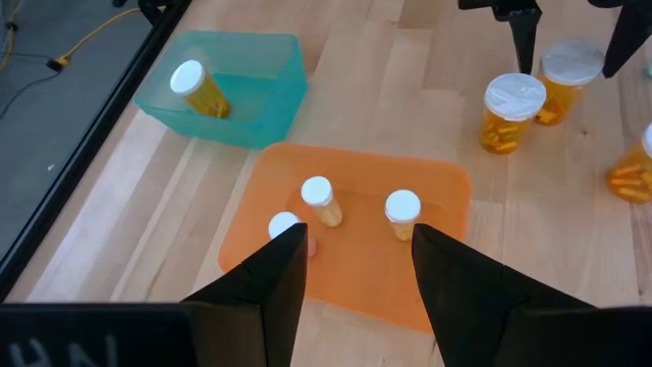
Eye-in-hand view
camera range to the spot at [230, 290] (centimeters): 6.4
front-most of the spot at [589, 38], the spot at [323, 348]: spot at [323, 348]
depth of the spot at [158, 106] (centimeters): 40.9
the spot at [185, 139] or the spot at [615, 149] farther away: spot at [185, 139]
camera range to the spot at [559, 278] (centimeters): 26.7
straight-line distance the spot at [559, 278] to the spot at [615, 149] (centimeters): 14.0
